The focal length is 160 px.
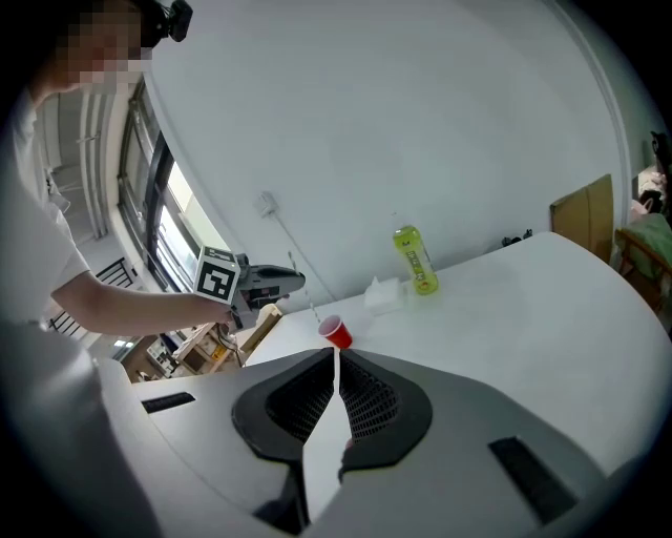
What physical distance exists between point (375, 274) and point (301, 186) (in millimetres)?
434

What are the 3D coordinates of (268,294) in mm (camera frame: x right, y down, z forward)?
(-130, 46, 281)

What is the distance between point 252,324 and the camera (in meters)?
0.282

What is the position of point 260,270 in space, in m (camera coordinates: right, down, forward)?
(-0.148, 0.001, 0.288)

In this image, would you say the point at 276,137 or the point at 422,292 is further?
the point at 276,137

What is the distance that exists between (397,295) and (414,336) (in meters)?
0.111

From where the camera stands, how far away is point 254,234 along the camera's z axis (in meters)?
0.671

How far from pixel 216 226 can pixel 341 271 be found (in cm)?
67.3

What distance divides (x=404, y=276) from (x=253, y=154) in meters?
0.761

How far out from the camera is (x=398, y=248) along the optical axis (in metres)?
0.343

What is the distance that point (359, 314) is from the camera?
483mm

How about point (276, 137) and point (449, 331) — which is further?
point (276, 137)

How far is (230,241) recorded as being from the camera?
2.315ft

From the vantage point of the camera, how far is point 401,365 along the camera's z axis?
2.91 inches

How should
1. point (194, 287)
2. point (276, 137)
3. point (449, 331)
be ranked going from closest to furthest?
point (194, 287) → point (449, 331) → point (276, 137)

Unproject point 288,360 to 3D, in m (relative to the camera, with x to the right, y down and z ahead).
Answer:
(-0.029, 0.052, 0.082)

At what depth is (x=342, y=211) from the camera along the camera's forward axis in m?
0.535

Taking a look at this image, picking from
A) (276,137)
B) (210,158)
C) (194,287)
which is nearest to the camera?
(194,287)

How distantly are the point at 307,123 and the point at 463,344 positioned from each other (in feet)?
2.361

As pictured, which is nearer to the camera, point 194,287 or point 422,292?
point 194,287

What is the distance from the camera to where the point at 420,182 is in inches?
16.72

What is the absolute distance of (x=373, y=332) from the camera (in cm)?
38.7

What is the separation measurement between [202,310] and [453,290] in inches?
21.38
